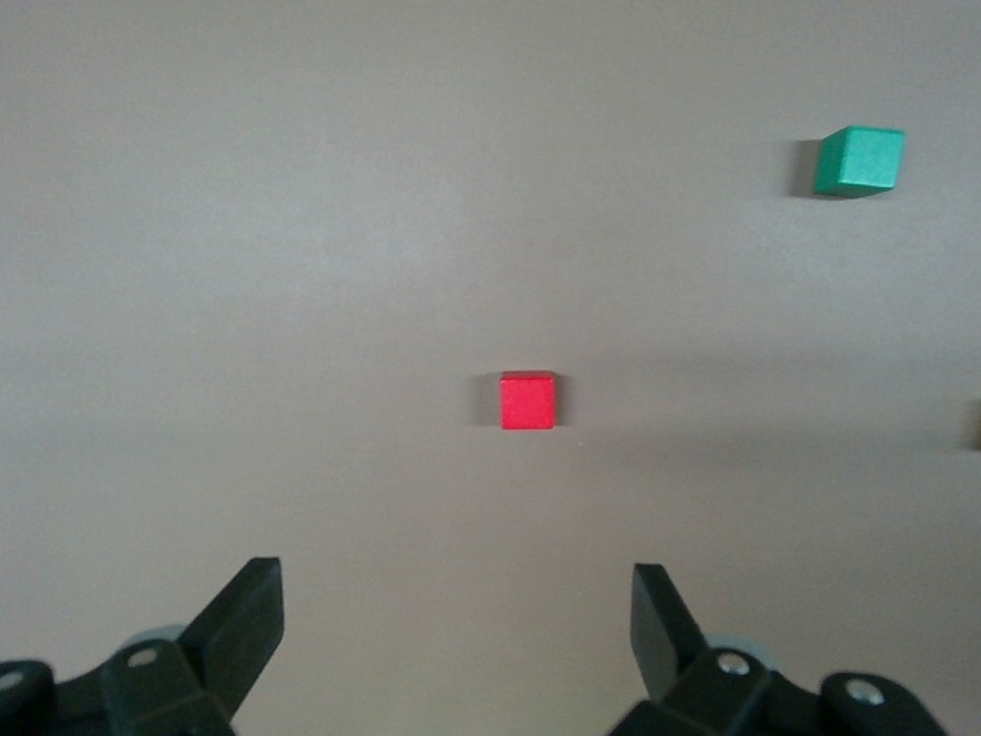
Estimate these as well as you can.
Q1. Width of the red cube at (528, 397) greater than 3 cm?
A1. yep

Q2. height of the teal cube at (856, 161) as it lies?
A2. ~4.8 cm

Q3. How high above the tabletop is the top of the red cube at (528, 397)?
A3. ~5.0 cm

